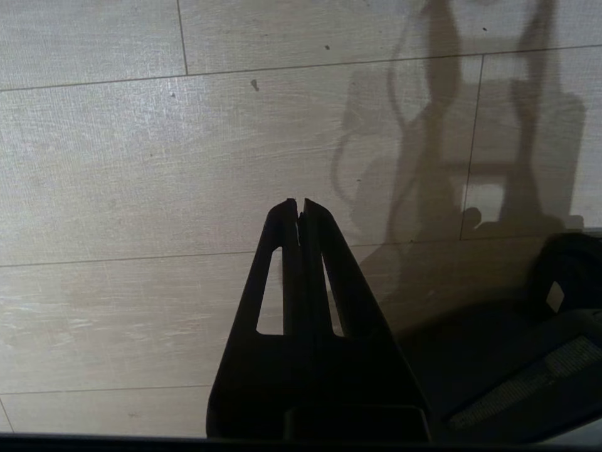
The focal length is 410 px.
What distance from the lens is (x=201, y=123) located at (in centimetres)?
40.7

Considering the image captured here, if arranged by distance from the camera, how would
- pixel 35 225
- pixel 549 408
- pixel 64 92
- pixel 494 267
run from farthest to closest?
pixel 494 267 > pixel 35 225 > pixel 64 92 > pixel 549 408

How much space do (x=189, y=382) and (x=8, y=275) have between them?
263mm

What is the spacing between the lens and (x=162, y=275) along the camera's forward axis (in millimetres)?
469

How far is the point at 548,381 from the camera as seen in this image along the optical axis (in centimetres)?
29.1

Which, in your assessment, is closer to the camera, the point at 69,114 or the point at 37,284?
the point at 69,114

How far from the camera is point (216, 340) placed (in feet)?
1.672

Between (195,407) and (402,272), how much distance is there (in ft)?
1.100

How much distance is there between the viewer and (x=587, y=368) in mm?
281

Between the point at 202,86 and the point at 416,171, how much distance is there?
238 millimetres

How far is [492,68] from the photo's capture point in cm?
41.0

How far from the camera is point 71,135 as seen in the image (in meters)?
0.401

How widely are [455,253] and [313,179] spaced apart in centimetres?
18.9

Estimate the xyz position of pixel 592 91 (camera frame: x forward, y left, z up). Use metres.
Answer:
(0.425, -0.283, 0.131)

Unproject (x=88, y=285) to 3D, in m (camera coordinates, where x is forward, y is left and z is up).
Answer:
(0.468, 0.256, -0.071)

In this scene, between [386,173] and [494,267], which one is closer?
[386,173]

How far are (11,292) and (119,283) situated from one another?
0.138 m

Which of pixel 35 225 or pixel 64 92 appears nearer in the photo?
pixel 64 92

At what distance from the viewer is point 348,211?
1.494 ft

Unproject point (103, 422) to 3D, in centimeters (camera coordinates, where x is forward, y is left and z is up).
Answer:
(55.4, 28.2, -28.2)

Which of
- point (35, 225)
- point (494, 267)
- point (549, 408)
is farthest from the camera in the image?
point (494, 267)

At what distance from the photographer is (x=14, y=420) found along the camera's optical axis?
0.544 metres

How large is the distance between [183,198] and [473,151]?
30.9 cm
